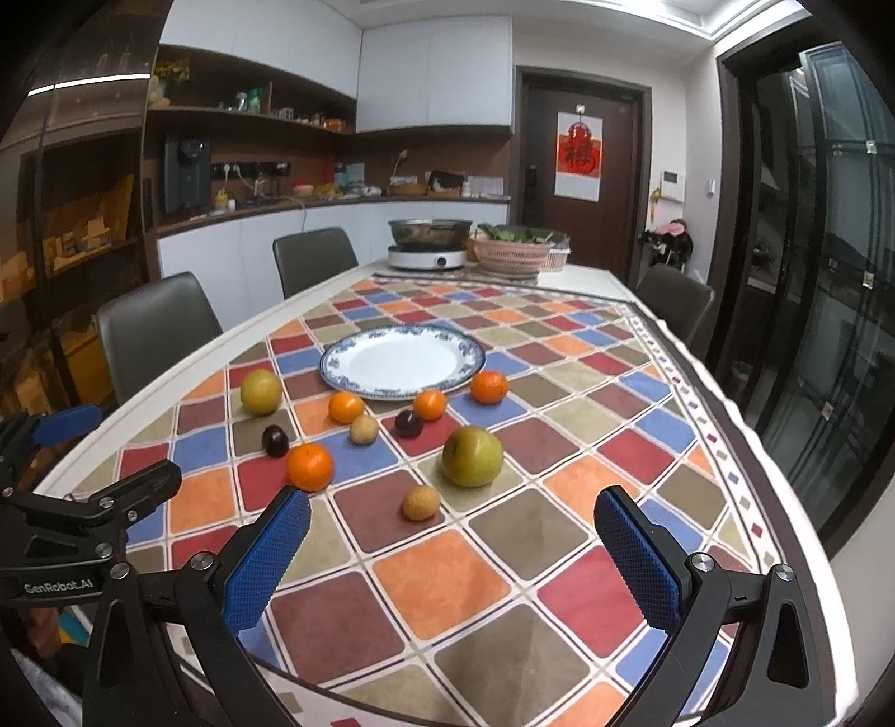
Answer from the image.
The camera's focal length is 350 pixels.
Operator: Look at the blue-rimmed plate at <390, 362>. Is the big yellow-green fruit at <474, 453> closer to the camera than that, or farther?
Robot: closer
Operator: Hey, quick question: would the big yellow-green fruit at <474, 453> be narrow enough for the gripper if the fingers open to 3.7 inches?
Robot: yes
